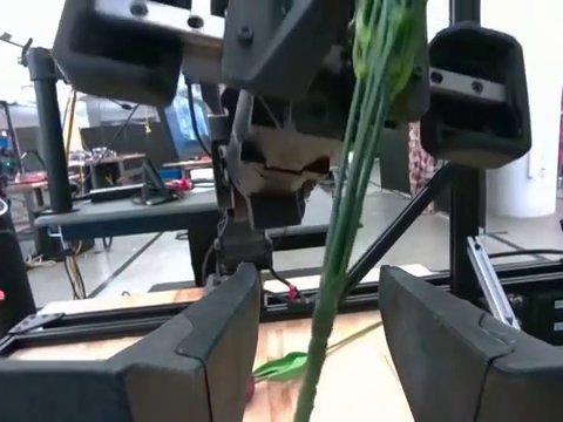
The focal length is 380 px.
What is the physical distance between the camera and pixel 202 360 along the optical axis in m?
0.058

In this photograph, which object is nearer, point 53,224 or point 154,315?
point 154,315

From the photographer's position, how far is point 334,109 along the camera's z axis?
0.518 ft

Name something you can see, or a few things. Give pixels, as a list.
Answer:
- green stalks [325, 298]

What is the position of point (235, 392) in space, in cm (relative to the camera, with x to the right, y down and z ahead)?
(-0.9, 3.7, 7.7)

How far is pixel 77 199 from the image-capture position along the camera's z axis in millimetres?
1037

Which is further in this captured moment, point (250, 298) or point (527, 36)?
point (527, 36)

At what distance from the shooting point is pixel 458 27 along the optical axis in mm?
173

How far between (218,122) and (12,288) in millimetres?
1388

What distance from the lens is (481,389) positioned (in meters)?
0.060

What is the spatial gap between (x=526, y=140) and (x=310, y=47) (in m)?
0.107

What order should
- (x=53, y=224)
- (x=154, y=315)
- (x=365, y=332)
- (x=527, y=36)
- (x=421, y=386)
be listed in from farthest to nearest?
(x=527, y=36)
(x=53, y=224)
(x=154, y=315)
(x=365, y=332)
(x=421, y=386)

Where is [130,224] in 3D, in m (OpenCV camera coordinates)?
(-0.356, 0.032, 0.901)

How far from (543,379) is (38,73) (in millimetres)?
1093

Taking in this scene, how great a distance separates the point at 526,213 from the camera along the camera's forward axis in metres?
3.959

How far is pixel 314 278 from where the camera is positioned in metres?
0.740

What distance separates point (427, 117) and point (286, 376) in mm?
379

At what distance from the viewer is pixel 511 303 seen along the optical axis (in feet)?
2.037
